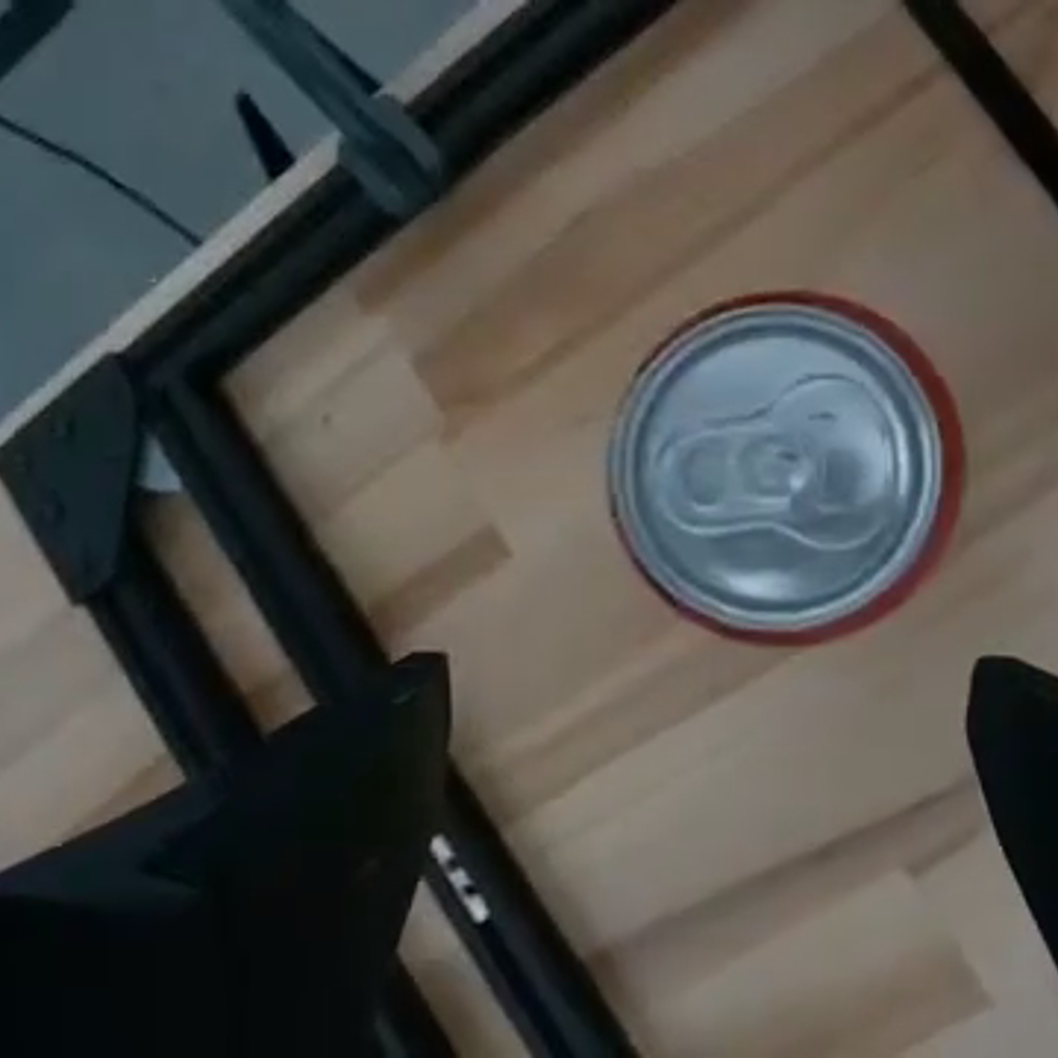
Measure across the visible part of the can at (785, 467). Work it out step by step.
Real size ~ 5.7 cm
Opposite edges: (609, 467), (962, 467)
Size in the image = 962 - 609 = 353 px
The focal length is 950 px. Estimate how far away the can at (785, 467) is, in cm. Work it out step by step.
Depth = focal length * real size / size in the image = 950 * 5.7 / 353 = 15.3 cm
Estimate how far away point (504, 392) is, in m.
0.295
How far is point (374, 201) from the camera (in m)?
0.281
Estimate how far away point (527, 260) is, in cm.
29.1
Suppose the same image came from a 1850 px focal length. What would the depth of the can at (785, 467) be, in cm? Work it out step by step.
Depth = focal length * real size / size in the image = 1850 * 5.7 / 353 = 29.9 cm
